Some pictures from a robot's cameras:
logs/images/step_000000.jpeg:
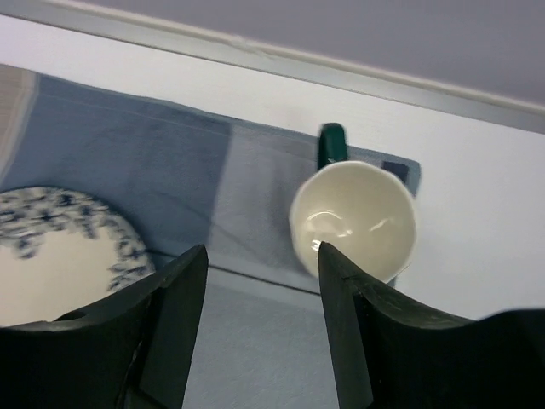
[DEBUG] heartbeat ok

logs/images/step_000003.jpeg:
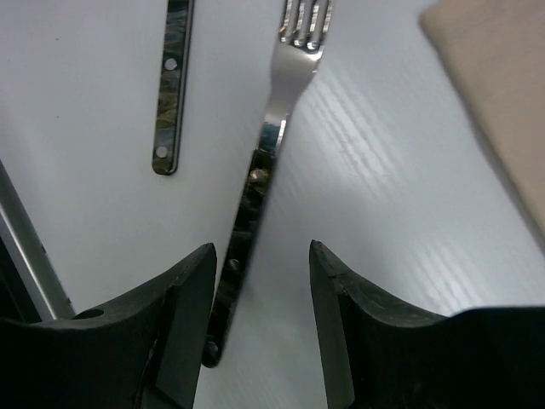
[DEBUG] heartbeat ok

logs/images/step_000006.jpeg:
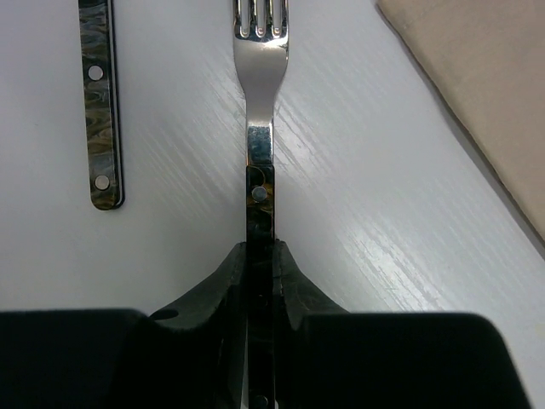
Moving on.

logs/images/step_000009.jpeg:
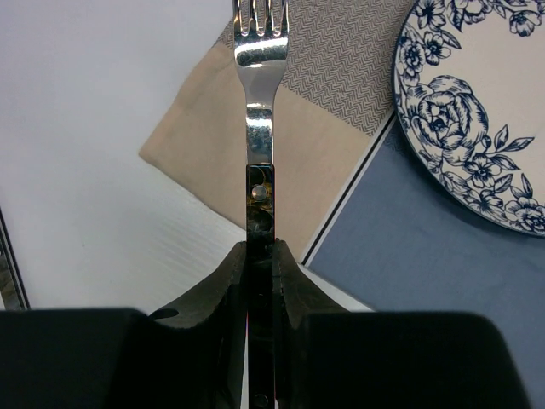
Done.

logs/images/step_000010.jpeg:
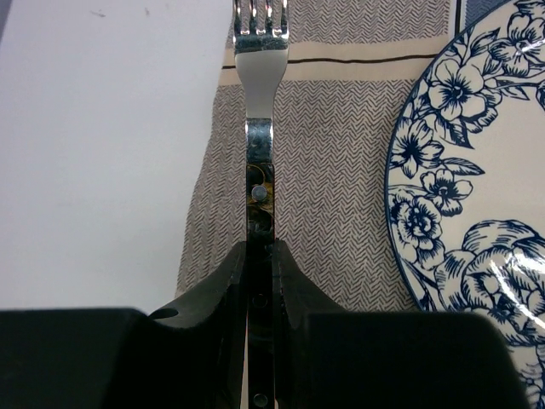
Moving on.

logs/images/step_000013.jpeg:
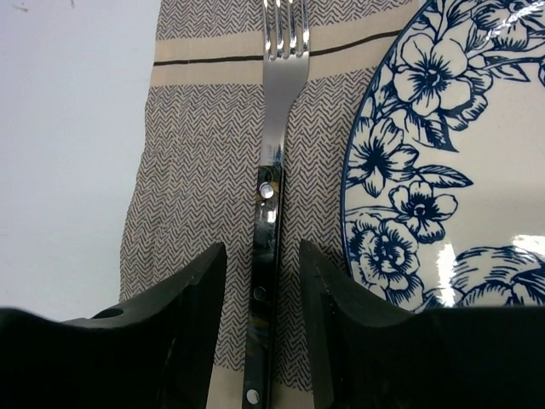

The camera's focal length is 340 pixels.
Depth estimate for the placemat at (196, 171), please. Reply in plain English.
The estimated depth of the placemat at (196, 171) from the camera is 17.3 cm.
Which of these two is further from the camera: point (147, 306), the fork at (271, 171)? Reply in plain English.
Measured from the camera, the farther of point (147, 306) and the fork at (271, 171) is the fork at (271, 171).
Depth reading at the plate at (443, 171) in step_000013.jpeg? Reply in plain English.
Measured from the camera, the plate at (443, 171) in step_000013.jpeg is 12.8 cm away.
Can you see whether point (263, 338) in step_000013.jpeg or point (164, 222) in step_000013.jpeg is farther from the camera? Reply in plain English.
Ranking point (263, 338) in step_000013.jpeg and point (164, 222) in step_000013.jpeg by depth, the farther comes out as point (164, 222) in step_000013.jpeg.
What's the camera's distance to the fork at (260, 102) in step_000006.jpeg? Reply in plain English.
As far as I can tell, the fork at (260, 102) in step_000006.jpeg is 14.3 cm from the camera.
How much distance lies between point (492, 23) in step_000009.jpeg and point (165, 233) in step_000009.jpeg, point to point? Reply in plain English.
Between point (492, 23) in step_000009.jpeg and point (165, 233) in step_000009.jpeg, the distance is 28.8 cm.
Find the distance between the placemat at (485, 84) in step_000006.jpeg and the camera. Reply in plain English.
The depth of the placemat at (485, 84) in step_000006.jpeg is 14.5 cm.
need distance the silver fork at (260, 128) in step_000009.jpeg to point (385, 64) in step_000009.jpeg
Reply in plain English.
The Euclidean distance from the silver fork at (260, 128) in step_000009.jpeg to point (385, 64) in step_000009.jpeg measures 16.0 cm.
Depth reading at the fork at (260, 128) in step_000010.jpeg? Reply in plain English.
From the lens, the fork at (260, 128) in step_000010.jpeg is about 14.1 cm away.
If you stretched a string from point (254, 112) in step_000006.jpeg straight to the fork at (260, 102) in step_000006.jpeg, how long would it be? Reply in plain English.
In the real scene, point (254, 112) in step_000006.jpeg and the fork at (260, 102) in step_000006.jpeg are separated by 0.5 cm, point to point.
